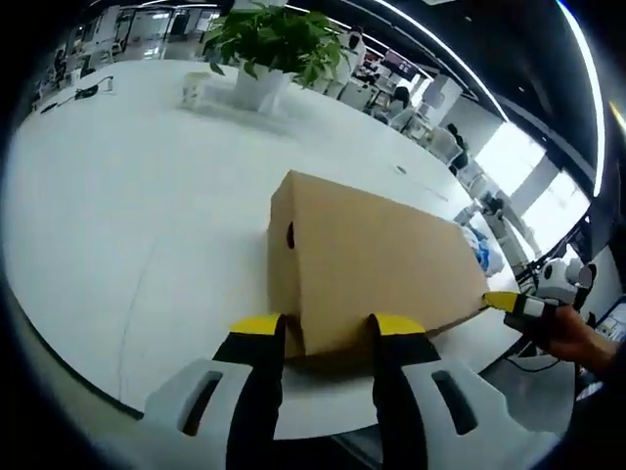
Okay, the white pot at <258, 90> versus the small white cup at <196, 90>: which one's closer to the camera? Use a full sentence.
Weighing the white pot at <258, 90> against the small white cup at <196, 90> for camera distance, the nearer is the small white cup.
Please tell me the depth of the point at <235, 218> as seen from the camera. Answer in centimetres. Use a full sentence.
From the viewpoint of this photo, the point at <235, 218> is 23.6 centimetres away.
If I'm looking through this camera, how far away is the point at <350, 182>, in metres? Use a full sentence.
From where the picture was taken, the point at <350, 182> is about 0.409 metres away.
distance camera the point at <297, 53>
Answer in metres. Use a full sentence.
The point at <297, 53> sits 0.347 metres from the camera.
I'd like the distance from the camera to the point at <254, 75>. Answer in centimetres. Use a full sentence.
Along the camera's viewing axis, the point at <254, 75> is 35.7 centimetres out.
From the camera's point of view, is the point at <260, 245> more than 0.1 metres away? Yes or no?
yes
